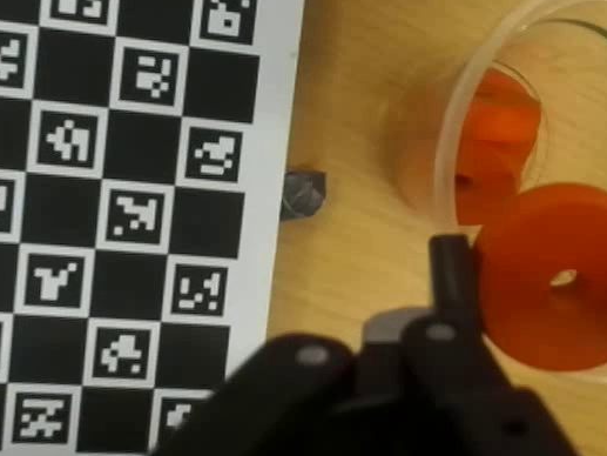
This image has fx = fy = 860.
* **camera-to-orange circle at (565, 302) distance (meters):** 0.155
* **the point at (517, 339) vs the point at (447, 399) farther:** point at (517, 339)
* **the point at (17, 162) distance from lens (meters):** 0.244
